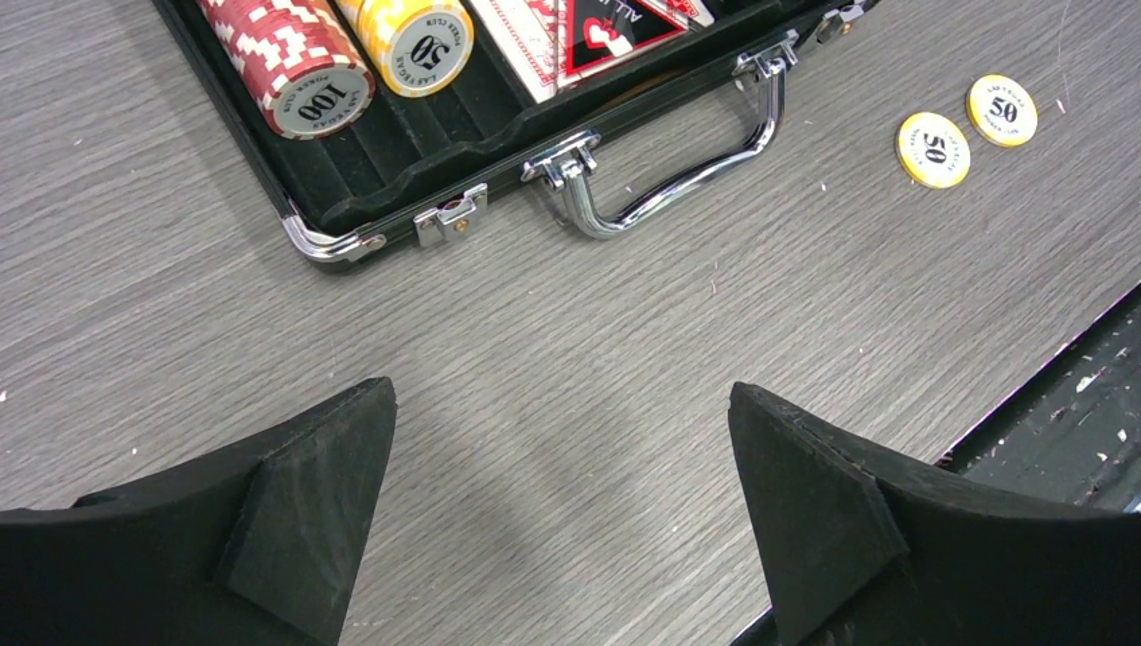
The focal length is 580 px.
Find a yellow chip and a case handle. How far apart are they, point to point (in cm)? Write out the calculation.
Yellow chip: at (1000, 104), depth ~ 29.8 cm
Case handle: at (564, 164), depth ~ 21.3 cm
Offset across the image ~ 23.2 cm
Depth offset = 29.8 - 21.3 = 8.5 cm
Straight-line distance = sqrt(offset across the image**2 + depth offset**2) = sqrt(23.2**2 + 8.5**2) = 24.7 cm
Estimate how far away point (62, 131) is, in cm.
21.4
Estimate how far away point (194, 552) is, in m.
0.07
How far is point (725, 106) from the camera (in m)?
0.27
